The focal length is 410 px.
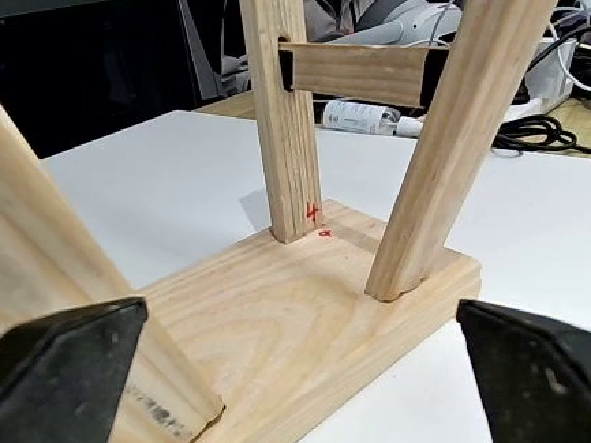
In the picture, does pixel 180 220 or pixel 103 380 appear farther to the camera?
pixel 180 220

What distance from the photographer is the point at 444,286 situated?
225 mm

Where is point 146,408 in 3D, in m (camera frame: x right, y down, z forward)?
(-0.050, 0.063, 0.133)

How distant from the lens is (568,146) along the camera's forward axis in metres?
0.443

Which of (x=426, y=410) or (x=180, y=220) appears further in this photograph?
(x=180, y=220)

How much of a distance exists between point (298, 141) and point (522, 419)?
0.216 meters

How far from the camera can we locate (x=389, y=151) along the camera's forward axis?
0.482 metres

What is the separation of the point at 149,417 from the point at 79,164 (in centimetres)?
51.1

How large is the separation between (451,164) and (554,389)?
0.412 ft

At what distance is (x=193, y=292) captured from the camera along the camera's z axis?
0.249m

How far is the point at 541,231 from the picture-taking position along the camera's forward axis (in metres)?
0.312

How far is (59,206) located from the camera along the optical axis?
0.100 m

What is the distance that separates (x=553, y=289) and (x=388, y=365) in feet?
0.409

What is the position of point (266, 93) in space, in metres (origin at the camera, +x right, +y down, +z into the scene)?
(-0.016, -0.070, 0.244)

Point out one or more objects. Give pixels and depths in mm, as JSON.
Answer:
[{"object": "crossbar", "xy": [355, 68], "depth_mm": 212}]

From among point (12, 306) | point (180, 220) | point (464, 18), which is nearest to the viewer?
point (12, 306)

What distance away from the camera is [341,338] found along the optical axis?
200mm

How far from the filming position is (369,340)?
0.197 meters
